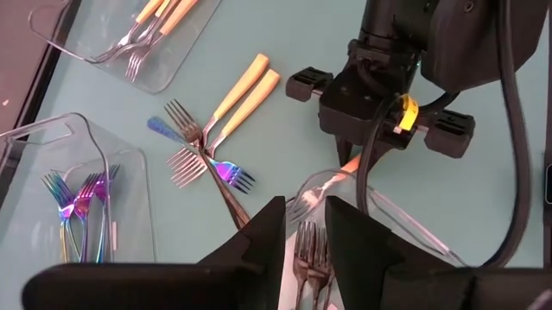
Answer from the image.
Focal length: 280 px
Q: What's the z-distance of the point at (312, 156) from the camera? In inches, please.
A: 14 in.
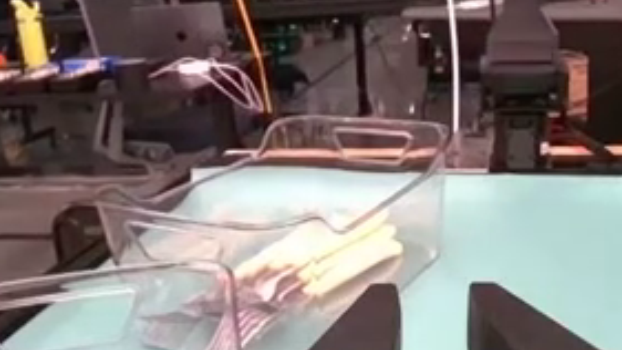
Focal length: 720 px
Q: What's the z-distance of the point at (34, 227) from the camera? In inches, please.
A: 129 in.
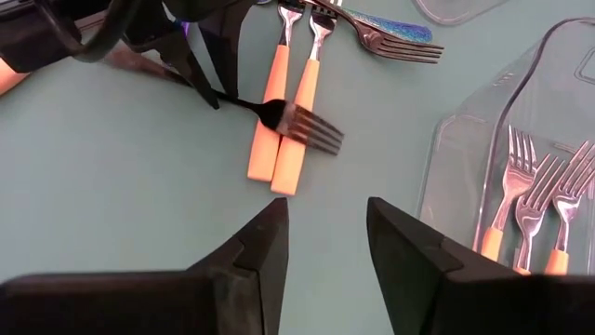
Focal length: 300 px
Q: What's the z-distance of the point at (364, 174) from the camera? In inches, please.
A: 9 in.
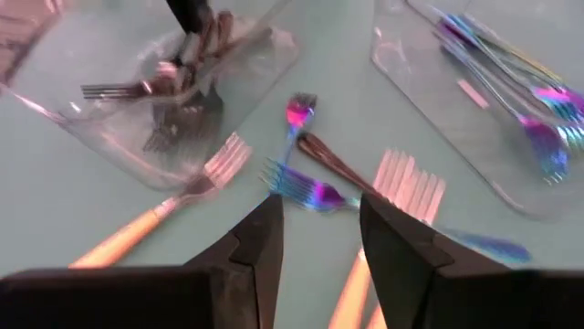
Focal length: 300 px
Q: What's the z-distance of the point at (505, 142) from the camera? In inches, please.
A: 10 in.
